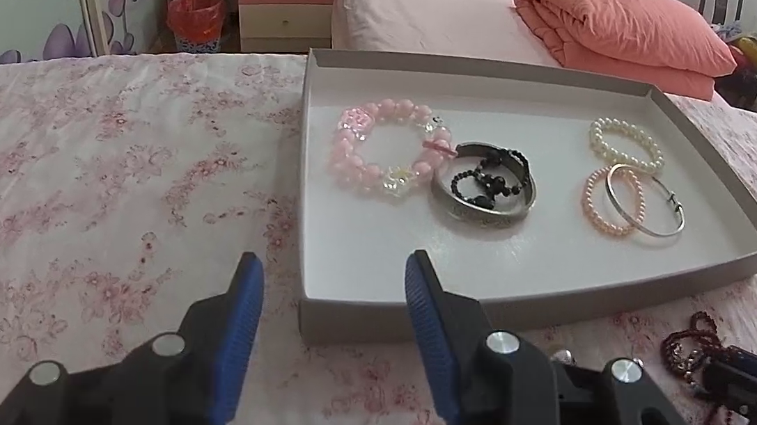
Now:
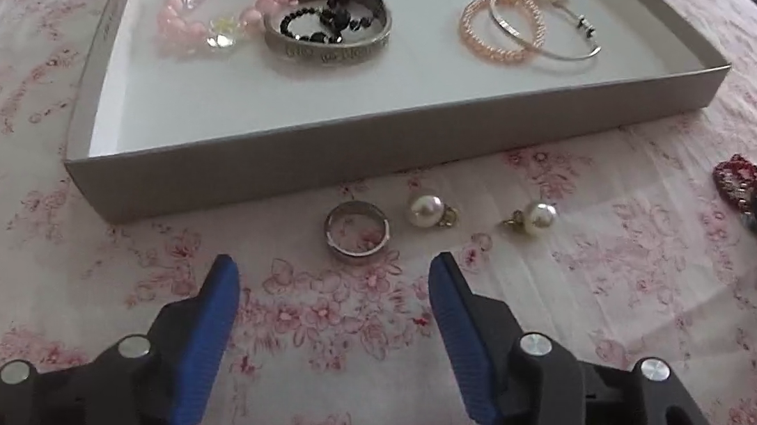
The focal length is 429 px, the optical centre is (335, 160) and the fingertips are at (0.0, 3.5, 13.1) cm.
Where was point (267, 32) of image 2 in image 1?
[434, 184]
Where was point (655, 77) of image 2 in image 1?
[725, 260]
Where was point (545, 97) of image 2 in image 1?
[649, 282]
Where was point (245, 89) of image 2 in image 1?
[420, 240]
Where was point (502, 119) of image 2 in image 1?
[617, 296]
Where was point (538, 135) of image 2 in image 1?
[636, 304]
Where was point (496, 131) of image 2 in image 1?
[611, 303]
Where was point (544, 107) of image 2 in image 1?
[648, 288]
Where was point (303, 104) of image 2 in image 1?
[470, 264]
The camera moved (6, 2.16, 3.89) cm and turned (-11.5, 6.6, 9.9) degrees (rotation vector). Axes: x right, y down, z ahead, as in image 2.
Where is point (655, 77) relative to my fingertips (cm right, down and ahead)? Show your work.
Match in image 1: (725, 260)
Lens distortion: too large to triangulate
Estimated depth: about 14.7 cm
Right of the camera: about 14.1 cm
Down from the camera: about -3.6 cm
Offset = (right, down, depth) - fingertips = (14.1, -3.6, 14.7) - (0.0, 3.5, 13.1) = (14.1, -7.1, 1.6) cm
Between the fingers? no
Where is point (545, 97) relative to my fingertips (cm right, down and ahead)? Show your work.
Match in image 1: (649, 282)
Lens distortion: too large to triangulate
Estimated depth: about 13.8 cm
Right of the camera: about 7.5 cm
Down from the camera: about -2.2 cm
Offset = (right, down, depth) - fingertips = (7.5, -2.2, 13.8) - (0.0, 3.5, 13.1) = (7.5, -5.7, 0.7) cm
Between the fingers? no
